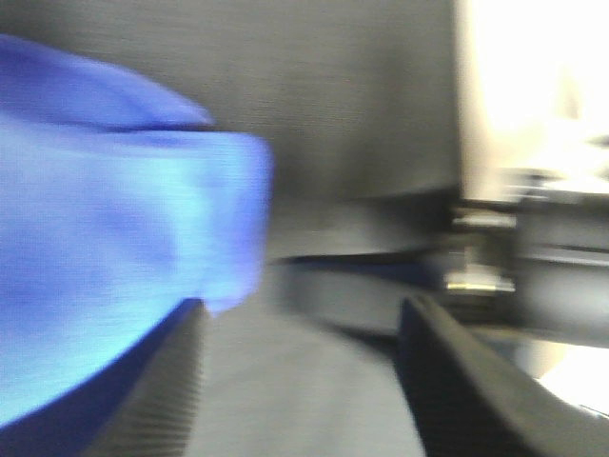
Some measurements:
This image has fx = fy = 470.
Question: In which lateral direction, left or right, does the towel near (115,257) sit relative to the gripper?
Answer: left

